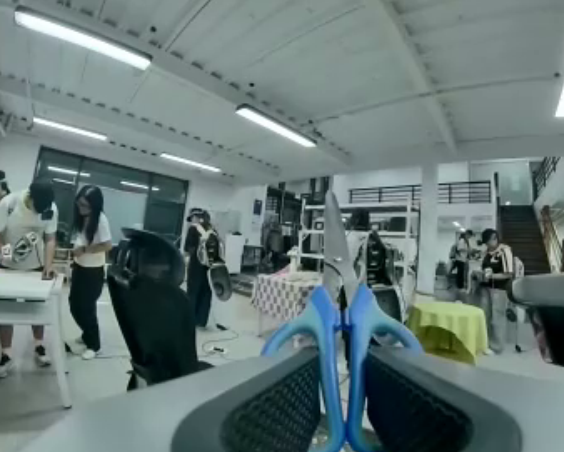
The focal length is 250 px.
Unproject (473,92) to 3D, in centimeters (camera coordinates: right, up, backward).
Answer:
(186.4, 139.4, -187.7)

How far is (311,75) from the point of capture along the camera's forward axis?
2326 mm

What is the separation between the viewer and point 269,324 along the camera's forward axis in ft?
10.855

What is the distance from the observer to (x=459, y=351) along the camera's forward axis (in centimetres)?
163.1

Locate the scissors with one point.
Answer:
(344, 346)

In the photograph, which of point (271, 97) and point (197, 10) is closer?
point (197, 10)

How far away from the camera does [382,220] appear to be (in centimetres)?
344.2

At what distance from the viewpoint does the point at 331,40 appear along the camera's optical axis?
1784 millimetres

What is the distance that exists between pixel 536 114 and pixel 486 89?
91.1 cm

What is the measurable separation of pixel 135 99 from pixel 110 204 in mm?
2341

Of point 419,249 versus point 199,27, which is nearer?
point 199,27

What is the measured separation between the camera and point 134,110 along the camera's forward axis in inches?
135.01

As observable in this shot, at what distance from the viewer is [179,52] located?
2157 millimetres

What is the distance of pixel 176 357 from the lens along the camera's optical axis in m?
0.742

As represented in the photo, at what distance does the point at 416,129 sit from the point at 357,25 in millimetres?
1894

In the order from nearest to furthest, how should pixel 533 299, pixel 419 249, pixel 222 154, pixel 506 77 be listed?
pixel 533 299, pixel 506 77, pixel 419 249, pixel 222 154

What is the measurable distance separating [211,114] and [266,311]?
2.710m

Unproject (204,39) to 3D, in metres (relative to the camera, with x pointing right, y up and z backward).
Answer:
(-0.761, 1.630, -1.961)
